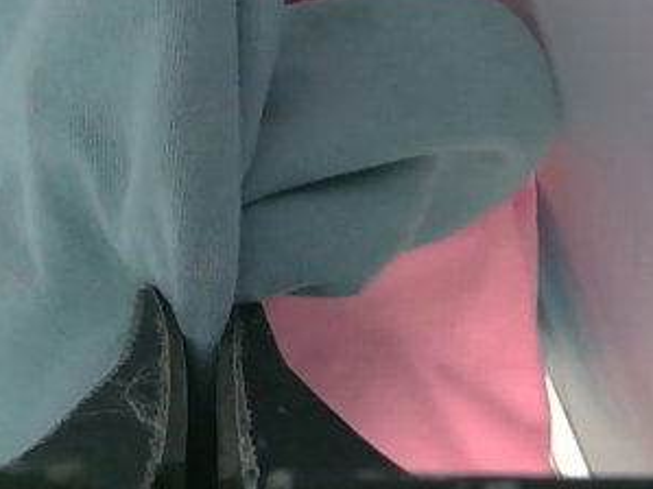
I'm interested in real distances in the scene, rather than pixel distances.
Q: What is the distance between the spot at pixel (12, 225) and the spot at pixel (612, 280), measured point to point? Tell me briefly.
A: Approximately 135 mm.
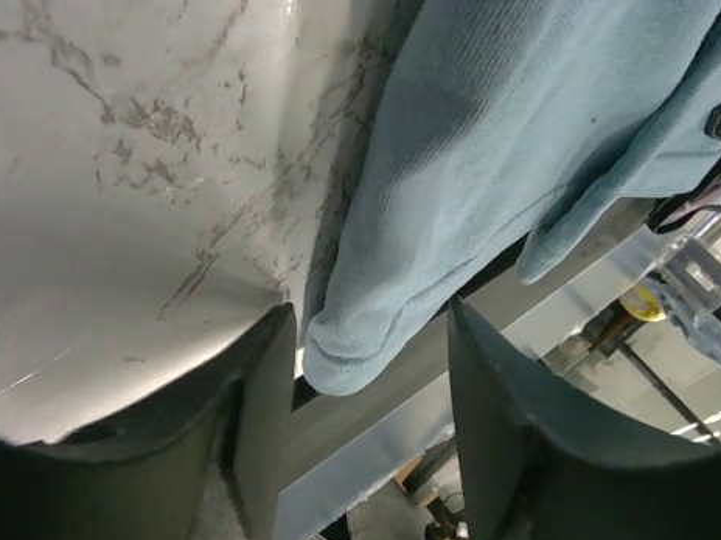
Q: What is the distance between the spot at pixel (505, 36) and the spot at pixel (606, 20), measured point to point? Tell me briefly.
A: Approximately 52 mm.
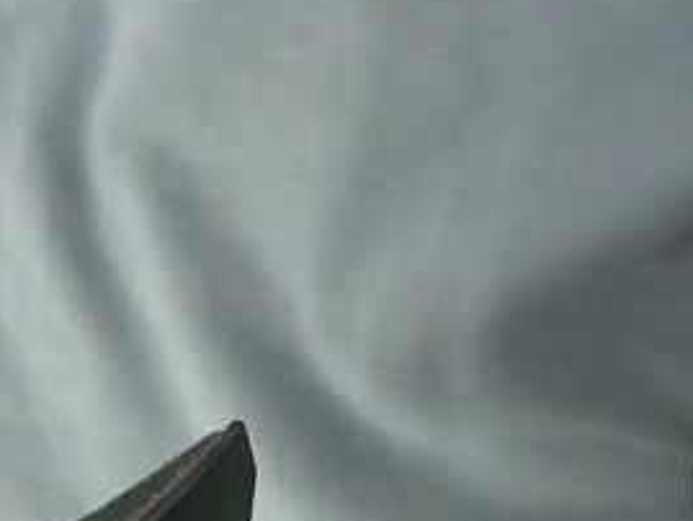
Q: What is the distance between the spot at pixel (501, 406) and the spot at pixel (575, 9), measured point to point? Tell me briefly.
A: Approximately 63 mm.
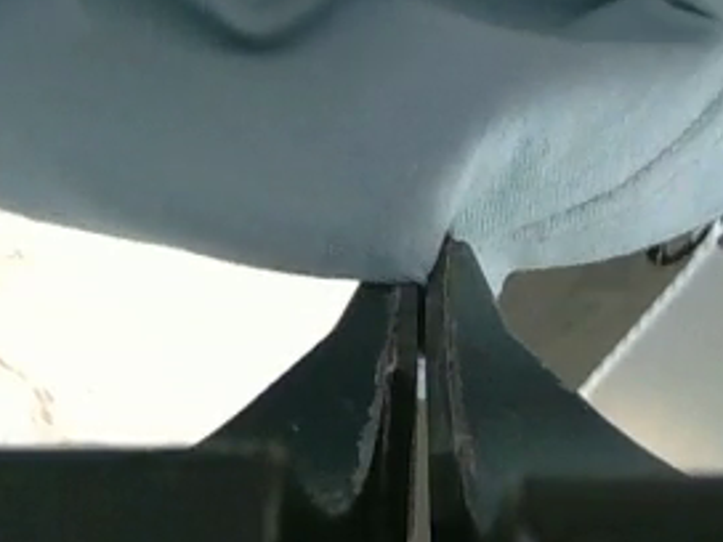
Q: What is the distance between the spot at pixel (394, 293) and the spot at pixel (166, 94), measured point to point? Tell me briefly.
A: Approximately 86 mm.
